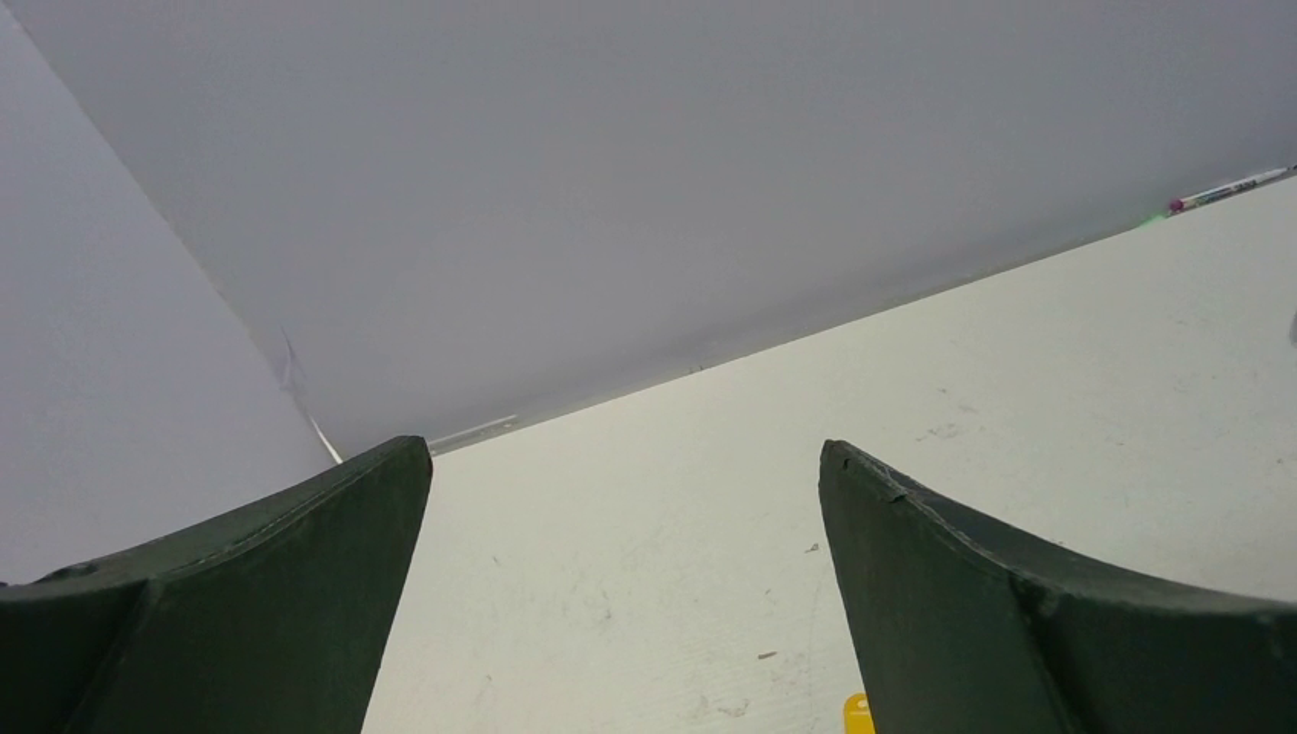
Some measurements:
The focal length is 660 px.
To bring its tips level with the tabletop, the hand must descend 30.2 cm.
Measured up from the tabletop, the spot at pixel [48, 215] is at 36.6 cm.
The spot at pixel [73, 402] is 25.5 cm above the tabletop.
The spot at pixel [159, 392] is 21.8 cm above the tabletop.
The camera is 39.0 cm above the tabletop.
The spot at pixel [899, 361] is 0.0 cm above the tabletop.
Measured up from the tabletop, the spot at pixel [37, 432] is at 25.5 cm.
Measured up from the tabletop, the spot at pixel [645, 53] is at 32.1 cm.
